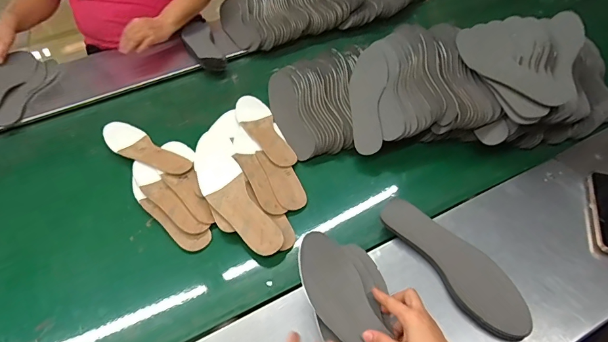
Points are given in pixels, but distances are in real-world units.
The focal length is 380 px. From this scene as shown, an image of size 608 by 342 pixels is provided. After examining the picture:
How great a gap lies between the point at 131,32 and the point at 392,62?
26.27 inches

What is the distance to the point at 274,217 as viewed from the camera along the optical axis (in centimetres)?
67.3

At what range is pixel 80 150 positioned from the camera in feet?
2.910

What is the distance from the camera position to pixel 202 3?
1073mm

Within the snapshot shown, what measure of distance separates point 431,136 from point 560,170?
0.763 feet

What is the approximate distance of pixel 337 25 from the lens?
106.9 cm

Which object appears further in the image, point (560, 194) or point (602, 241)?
point (560, 194)

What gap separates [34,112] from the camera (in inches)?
39.74

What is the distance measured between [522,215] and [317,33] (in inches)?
28.60

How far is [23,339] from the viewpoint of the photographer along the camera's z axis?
23.32 inches

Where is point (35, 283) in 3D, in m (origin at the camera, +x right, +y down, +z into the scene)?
(-0.447, 0.186, 0.663)

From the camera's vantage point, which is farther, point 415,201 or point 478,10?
point 478,10

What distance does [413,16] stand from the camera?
3.802 feet

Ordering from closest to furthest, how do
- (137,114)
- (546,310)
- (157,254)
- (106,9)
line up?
(546,310) < (157,254) < (137,114) < (106,9)

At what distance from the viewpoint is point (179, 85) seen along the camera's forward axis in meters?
1.013

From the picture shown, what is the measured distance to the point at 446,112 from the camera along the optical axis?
28.07 inches

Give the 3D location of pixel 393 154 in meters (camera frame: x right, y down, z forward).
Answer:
(0.183, -0.034, 0.766)

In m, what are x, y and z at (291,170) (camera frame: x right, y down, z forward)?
(-0.024, -0.001, 0.755)

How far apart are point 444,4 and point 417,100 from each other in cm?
62.1

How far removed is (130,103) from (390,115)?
0.658 meters

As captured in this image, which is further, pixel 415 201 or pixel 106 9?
pixel 106 9

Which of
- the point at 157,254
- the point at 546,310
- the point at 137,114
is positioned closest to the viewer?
the point at 546,310

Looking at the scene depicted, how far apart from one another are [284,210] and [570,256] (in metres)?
0.462
